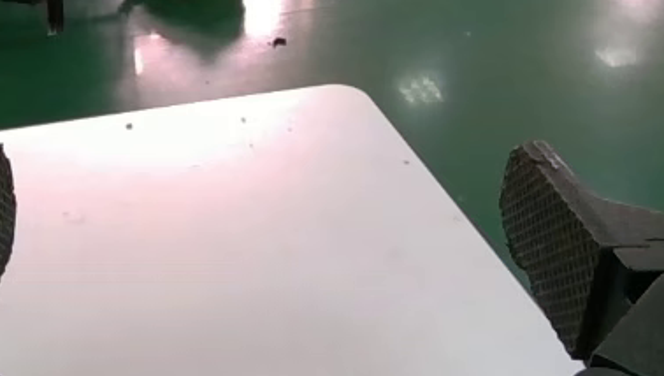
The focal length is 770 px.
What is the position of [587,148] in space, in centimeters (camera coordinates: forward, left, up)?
(215.4, -66.2, 11.0)

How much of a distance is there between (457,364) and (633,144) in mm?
1680

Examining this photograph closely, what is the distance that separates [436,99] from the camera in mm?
2306

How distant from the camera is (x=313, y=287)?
718 millimetres

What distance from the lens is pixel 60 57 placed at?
7.837ft

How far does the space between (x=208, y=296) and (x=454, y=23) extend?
215.4cm

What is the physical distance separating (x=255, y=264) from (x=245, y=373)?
0.13 metres

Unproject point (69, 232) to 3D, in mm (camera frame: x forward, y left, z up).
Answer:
(749, 265, -46)

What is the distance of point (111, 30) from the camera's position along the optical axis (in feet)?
8.35

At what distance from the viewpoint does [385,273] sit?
73.9 cm

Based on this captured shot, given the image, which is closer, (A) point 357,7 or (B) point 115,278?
(B) point 115,278

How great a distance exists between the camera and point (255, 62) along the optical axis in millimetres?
2429

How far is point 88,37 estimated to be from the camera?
251.0cm

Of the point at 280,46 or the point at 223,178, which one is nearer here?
the point at 223,178

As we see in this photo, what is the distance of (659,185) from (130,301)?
167.6 centimetres

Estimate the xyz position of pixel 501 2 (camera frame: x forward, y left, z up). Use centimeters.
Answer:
(282.5, -59.5, 66.7)

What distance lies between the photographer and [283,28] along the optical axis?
260.8 centimetres

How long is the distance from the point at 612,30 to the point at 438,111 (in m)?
0.81

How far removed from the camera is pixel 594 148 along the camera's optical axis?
2.16 meters

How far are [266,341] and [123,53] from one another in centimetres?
196.2
